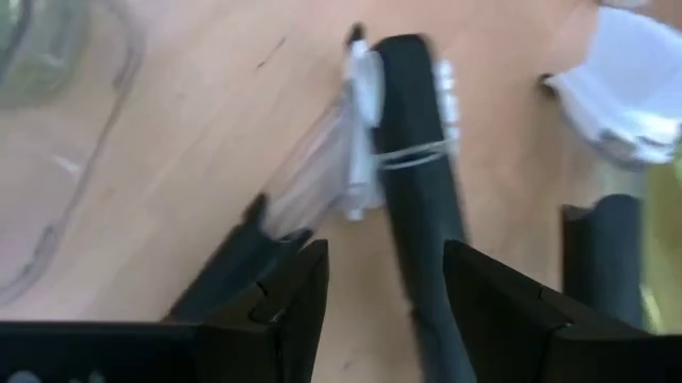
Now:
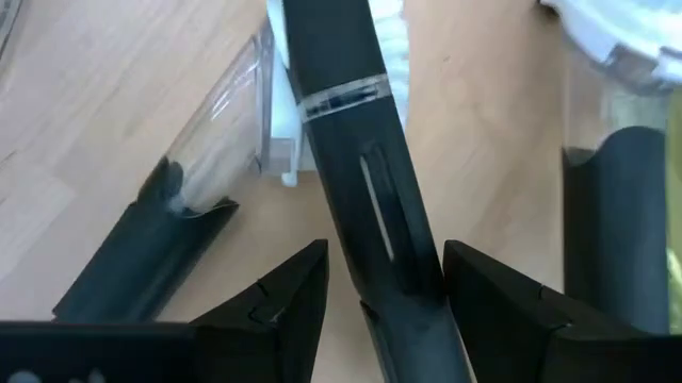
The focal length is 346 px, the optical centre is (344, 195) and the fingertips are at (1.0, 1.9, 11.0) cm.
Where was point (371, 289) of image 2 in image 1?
[423, 302]
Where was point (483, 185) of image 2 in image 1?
[496, 229]
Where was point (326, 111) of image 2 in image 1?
[400, 164]
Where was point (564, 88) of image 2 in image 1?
[562, 153]
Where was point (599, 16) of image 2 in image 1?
[592, 106]
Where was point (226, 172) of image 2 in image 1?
[310, 207]
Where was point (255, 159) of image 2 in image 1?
[334, 198]
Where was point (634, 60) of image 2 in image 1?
[619, 143]
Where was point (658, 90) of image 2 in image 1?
[637, 167]
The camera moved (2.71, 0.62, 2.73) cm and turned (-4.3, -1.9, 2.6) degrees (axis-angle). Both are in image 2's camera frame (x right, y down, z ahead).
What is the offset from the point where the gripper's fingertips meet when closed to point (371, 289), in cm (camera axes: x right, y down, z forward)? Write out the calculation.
Same point in image 1: (423, 302)
Lens distortion: small
Without the rotation = (423, 302) rotated by (4.3, 1.9, -2.6) degrees = (438, 271)
Shift in x = 438 - 371 = 67 px
Pixels from centre = 438 - 344 = 94 px
Depth = (focal length * move right - pixels from centre * move ahead) / shift = (346 * 2.71 - 94 * 2.73) / 67 = (937.66 - 256.62) / 67 = 681.04 / 67 = 10.2 cm
Right of the camera = (x - centre x) * depth / focal length = (371 - 344) * 10.2 / 346 = 0.8 cm
Down from the camera = (y - centre y) * depth / focal length = (289 - 195) * 10.2 / 346 = 2.8 cm
Offset = (right, down, depth) - fingertips = (0.8, 2.8, 10.2) - (1.0, 1.9, 11.0) = (-0.2, 0.9, -0.8) cm
Is that point where the fingertips would close? yes
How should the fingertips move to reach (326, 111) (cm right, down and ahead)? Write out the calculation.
Same point in image 1: (400, 164)
Lens distortion: small
Without the rotation = (400, 164) rotated by (4.3, 1.9, -2.6) degrees = (410, 135)
Shift in x = 410 - 326 = 84 px
Pixels from centre = 410 - 344 = 66 px
Depth = (focal length * move right - pixels from centre * move ahead) / shift = (346 * 2.71 - 66 * 2.73) / 84 = (937.66 - 180.18) / 84 = 757.48 / 84 = 9.0 cm
Right of the camera = (x - centre x) * depth / focal length = (326 - 344) * 9.0 / 346 = -0.5 cm
Down from the camera = (y - centre y) * depth / focal length = (111 - 195) * 9.0 / 346 = -2.2 cm
Offset = (right, down, depth) - fingertips = (-0.5, -2.2, 9.0) - (1.0, 1.9, 11.0) = (-1.5, -4.1, -2.0) cm
Is that point where the fingertips would close? no
